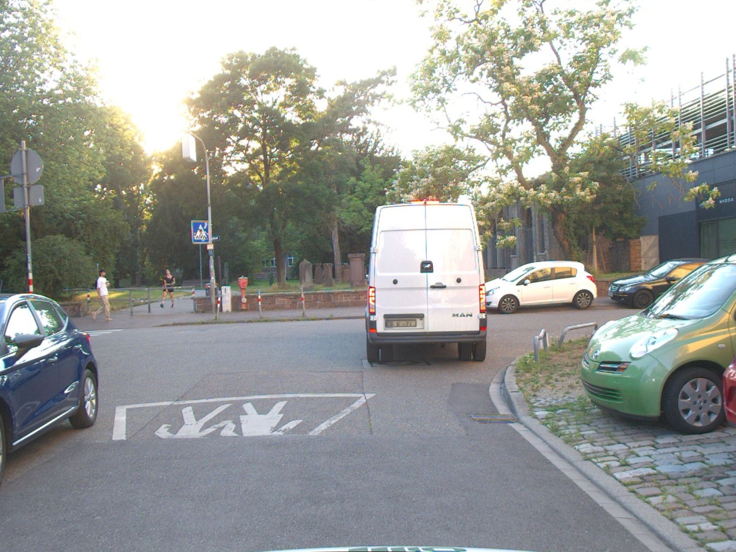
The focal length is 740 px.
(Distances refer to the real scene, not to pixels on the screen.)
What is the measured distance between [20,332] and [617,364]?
5564mm

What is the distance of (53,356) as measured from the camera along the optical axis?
681 cm

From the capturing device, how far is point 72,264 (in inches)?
1187

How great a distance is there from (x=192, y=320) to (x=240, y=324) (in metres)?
2.81

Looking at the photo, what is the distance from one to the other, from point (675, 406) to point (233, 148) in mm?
39810

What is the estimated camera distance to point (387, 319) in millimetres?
11795

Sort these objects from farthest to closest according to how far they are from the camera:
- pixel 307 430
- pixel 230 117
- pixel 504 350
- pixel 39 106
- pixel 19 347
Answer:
1. pixel 230 117
2. pixel 39 106
3. pixel 504 350
4. pixel 307 430
5. pixel 19 347

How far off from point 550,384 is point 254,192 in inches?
1441

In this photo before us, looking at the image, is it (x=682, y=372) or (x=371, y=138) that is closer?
(x=682, y=372)

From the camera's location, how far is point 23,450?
6.00 m

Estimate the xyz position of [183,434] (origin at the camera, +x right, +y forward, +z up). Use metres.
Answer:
(-1.86, 7.51, -1.52)

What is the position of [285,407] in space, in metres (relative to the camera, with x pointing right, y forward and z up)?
(-0.98, 8.85, -1.50)

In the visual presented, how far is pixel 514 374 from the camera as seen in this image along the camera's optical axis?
10.7m

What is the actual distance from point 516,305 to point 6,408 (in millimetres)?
20325

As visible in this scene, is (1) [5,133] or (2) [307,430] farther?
(1) [5,133]

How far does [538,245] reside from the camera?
4530 centimetres

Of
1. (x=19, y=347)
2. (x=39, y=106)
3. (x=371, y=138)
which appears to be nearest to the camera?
(x=19, y=347)

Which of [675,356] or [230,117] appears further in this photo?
[230,117]

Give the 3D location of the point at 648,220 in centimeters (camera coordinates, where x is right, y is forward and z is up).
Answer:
(1404, 3717, 265)

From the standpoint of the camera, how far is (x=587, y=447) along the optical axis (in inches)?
265

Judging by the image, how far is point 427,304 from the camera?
11.8 metres

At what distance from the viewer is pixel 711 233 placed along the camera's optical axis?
40.3 m

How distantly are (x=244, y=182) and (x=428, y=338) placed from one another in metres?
34.5
